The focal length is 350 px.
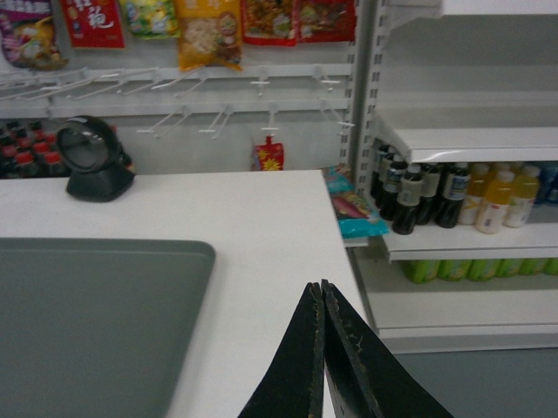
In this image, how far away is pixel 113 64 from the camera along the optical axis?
95.2cm

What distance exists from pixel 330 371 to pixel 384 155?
103.6 centimetres

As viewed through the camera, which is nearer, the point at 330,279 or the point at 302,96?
the point at 330,279

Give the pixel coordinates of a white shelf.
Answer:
[472, 139]

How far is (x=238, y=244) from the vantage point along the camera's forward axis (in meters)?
0.485

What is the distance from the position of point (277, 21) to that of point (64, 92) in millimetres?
633

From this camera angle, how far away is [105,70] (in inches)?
37.42

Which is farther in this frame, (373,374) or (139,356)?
(139,356)

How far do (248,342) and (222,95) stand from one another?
2.727 ft

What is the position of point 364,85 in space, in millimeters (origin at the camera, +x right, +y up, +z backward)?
(235, 393, -1045)

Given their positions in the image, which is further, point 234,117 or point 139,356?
point 234,117

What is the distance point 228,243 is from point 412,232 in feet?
2.280

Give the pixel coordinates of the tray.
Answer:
(87, 322)

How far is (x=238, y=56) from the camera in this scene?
0.911 meters

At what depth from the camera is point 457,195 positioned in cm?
97.6

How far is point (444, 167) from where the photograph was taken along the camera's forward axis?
97.4 cm

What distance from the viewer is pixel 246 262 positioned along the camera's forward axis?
454 millimetres

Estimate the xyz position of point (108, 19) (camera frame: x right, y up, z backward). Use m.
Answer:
(-0.438, 0.489, -0.860)

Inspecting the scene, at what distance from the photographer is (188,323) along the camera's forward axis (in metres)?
0.366
